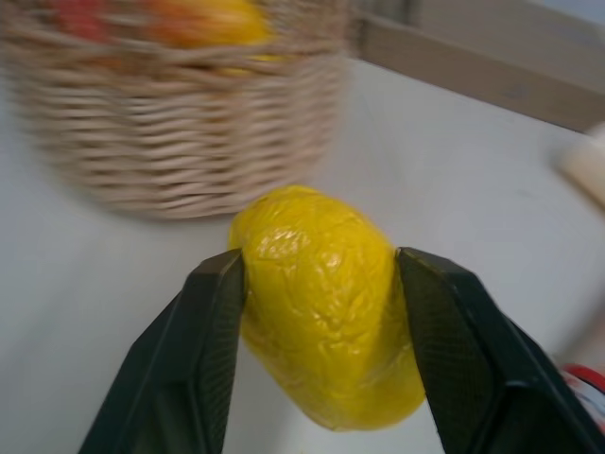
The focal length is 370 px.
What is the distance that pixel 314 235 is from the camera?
0.299 ft

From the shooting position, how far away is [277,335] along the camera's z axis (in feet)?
0.29

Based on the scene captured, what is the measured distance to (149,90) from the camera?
0.15 m

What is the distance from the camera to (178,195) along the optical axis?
0.622 ft

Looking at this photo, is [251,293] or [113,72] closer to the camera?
[251,293]

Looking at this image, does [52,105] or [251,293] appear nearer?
[251,293]

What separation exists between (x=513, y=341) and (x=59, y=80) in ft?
0.57

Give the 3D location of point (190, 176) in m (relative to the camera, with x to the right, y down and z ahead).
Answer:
(-0.053, -0.025, 0.183)

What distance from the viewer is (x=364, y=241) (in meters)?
0.09

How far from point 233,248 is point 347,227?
32mm

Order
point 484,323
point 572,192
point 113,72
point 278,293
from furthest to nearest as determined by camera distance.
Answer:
point 572,192 → point 113,72 → point 278,293 → point 484,323

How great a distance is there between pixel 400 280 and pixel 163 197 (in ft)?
0.44

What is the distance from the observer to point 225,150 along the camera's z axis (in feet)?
0.59

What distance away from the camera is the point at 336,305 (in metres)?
0.09

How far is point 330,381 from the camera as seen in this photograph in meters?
0.09

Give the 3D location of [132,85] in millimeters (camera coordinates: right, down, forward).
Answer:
(-65, -56, 146)

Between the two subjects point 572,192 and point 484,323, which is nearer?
point 484,323

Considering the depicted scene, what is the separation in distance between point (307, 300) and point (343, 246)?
0.02 meters

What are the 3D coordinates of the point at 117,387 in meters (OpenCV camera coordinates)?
(-0.029, 0.026, 0.060)

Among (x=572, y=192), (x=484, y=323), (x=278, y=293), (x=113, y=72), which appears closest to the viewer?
(x=484, y=323)

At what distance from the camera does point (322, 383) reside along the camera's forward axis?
86 mm

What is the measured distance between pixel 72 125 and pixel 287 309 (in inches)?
5.39
